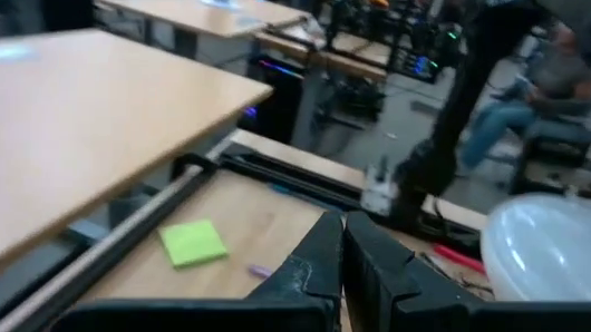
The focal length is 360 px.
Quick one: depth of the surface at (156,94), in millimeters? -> 994
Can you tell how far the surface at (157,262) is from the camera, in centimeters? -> 48.5
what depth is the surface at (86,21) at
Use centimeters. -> 275.4
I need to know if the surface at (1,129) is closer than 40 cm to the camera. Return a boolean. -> False
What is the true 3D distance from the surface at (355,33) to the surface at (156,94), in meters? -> 1.700
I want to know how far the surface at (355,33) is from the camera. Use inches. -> 92.6
